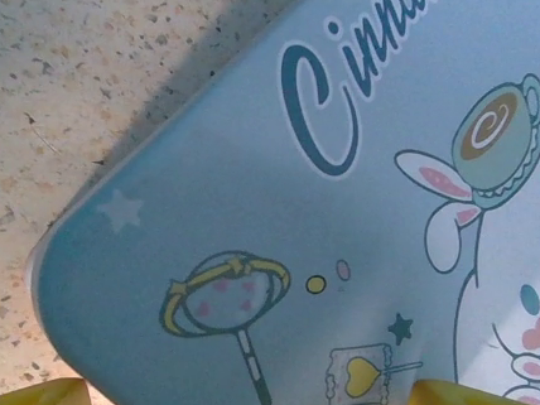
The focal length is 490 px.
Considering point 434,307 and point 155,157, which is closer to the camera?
point 155,157

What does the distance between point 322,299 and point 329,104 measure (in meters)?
0.038

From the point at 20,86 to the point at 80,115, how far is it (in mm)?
17

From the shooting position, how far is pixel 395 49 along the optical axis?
108 millimetres

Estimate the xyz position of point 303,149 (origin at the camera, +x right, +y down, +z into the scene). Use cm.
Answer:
(0.6, -1.0, 9.4)

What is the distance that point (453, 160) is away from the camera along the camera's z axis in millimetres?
113

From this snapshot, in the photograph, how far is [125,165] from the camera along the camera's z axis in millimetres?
80

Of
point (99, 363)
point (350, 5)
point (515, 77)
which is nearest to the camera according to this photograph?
point (99, 363)

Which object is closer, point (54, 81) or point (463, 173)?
point (463, 173)

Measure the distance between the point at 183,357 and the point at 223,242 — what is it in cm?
2.0

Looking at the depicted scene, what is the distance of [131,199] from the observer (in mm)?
79

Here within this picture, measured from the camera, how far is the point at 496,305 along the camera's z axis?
115 mm

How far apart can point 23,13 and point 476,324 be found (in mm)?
142

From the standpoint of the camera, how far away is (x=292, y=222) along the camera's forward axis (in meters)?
0.091

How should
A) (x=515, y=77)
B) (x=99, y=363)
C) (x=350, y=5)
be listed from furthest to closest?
1. (x=515, y=77)
2. (x=350, y=5)
3. (x=99, y=363)

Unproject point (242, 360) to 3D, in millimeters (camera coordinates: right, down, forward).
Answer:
(-5, 28, 84)

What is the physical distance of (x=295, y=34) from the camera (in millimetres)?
96

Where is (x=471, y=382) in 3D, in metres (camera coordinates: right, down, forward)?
(0.045, 0.040, 0.109)

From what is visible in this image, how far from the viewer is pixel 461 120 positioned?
0.115 metres

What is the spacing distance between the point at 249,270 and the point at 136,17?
101mm

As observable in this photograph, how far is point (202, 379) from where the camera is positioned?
81mm

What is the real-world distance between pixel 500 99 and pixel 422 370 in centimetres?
6.7

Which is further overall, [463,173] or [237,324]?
[463,173]
